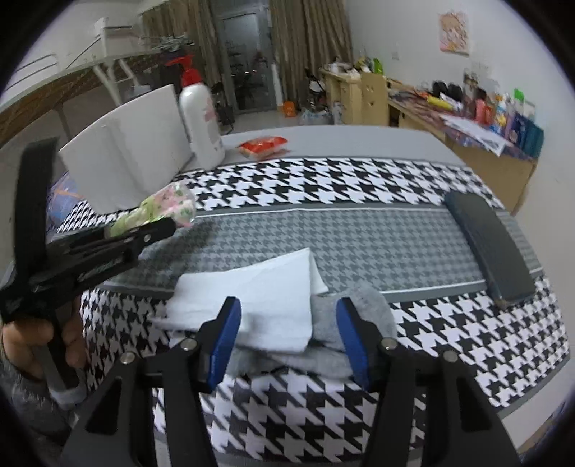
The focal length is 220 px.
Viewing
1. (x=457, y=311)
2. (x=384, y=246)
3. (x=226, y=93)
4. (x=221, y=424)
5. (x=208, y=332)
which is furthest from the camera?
(x=226, y=93)

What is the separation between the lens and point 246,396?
0.12m

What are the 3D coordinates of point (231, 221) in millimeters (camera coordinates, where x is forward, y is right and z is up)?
(239, -63, 26)

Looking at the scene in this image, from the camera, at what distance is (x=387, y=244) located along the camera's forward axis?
0.19 m

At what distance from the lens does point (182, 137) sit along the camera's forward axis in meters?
0.34

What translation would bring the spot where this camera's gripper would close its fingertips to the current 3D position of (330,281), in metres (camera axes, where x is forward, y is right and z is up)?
(0.046, 0.034, 0.007)

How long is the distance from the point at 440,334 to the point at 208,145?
0.37 meters

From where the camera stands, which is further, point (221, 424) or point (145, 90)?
point (145, 90)

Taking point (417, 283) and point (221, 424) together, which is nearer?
point (221, 424)

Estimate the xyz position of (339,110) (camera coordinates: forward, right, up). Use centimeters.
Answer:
(206.6, 57.5, 148.8)

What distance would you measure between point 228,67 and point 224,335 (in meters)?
4.09

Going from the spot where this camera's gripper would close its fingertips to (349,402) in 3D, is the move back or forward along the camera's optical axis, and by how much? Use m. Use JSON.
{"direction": "back", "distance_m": 0.019}

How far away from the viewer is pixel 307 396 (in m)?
0.12

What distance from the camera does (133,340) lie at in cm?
14.9

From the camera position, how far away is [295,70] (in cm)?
262.0

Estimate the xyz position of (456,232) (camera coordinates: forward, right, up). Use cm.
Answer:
(19.3, 18.9, 1.4)

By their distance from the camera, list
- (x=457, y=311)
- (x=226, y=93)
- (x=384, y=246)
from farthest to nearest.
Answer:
(x=226, y=93) → (x=384, y=246) → (x=457, y=311)

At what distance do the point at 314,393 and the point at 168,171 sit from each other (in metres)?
0.37

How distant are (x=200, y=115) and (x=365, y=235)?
281 millimetres

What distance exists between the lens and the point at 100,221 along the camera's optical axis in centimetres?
29.3

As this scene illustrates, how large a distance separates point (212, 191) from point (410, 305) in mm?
273

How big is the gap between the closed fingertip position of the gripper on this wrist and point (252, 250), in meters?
0.09

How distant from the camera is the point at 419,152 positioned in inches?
12.81

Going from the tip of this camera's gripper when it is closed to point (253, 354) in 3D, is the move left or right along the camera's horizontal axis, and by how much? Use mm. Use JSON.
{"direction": "left", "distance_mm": 22}

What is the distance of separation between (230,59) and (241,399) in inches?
164.17

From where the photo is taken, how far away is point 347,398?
0.369ft

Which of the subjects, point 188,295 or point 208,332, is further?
point 188,295
